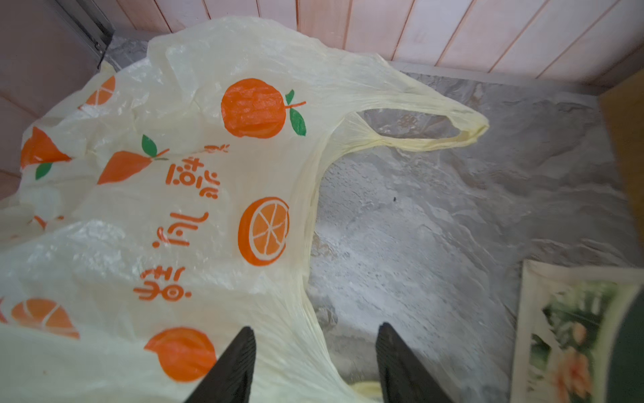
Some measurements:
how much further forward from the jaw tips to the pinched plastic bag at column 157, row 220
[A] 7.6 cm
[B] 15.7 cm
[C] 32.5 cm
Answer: [A]
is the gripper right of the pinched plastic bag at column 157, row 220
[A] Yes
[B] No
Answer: [A]
